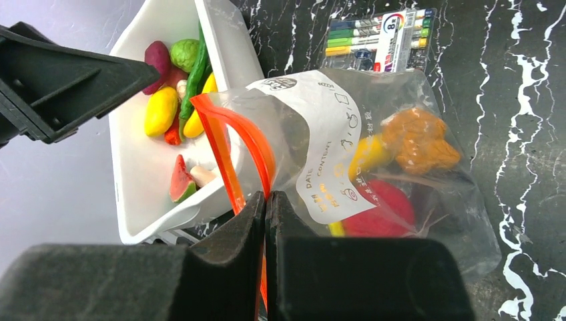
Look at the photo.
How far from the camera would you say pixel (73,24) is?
59.6 centimetres
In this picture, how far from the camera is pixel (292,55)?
48.1 centimetres
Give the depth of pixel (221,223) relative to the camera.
54.5 centimetres
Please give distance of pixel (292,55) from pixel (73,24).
47.9 centimetres
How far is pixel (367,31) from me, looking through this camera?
39.1 centimetres
